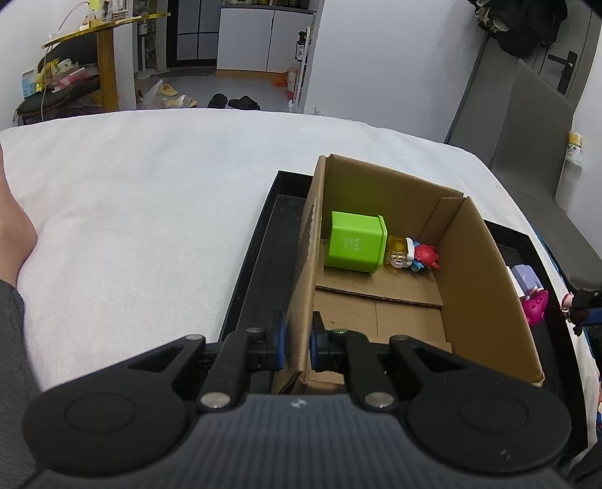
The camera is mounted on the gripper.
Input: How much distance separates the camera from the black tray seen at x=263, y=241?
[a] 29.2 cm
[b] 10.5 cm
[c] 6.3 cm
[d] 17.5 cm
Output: [a] 29.2 cm
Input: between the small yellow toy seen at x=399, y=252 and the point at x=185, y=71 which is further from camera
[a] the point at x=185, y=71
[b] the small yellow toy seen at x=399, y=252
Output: [a] the point at x=185, y=71
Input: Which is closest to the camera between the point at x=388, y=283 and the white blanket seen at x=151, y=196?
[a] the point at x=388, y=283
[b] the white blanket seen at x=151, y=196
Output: [a] the point at x=388, y=283
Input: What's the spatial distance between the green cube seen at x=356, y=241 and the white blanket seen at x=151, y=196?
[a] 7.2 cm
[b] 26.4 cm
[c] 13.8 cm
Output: [b] 26.4 cm
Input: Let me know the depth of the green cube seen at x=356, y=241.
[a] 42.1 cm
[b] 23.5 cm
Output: [b] 23.5 cm
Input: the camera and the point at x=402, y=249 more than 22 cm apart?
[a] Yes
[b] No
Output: [a] Yes
